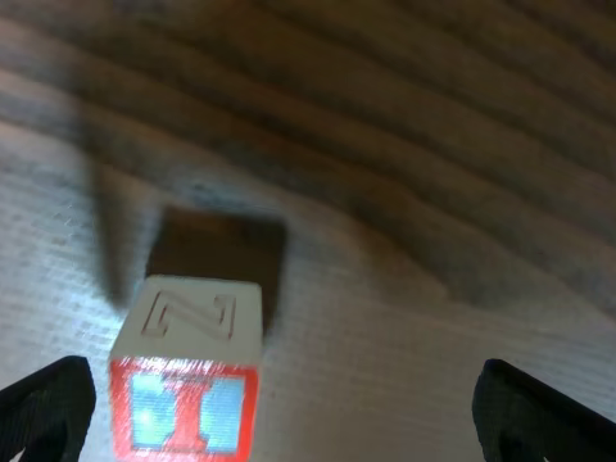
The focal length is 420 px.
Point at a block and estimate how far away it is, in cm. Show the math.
Position in the image: (184, 358)
Opposite edges: (109, 365), (257, 375)
Span in the image = √((257 − 109)² + (375 − 365)²) = 148 px
True span ≈ 2.8 cm
Depth = focal length × true span ÷ span in the image = 420 × 2.8 ÷ 148 = 7.9 cm
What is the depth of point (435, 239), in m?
0.105
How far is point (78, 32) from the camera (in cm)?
8.1
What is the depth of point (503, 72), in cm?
8.9
